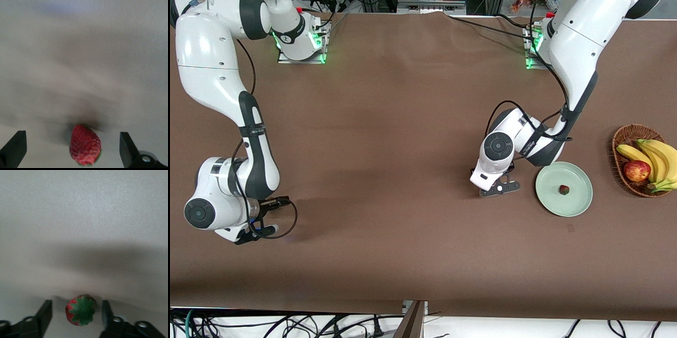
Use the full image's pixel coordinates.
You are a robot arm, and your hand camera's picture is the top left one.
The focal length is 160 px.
### Not the length, the width: how wide is the strawberry at [85, 145] (millimeters)?
30 mm.

### depth from camera for the strawberry at [85, 145]
(Unit: millimeters)
145 mm.

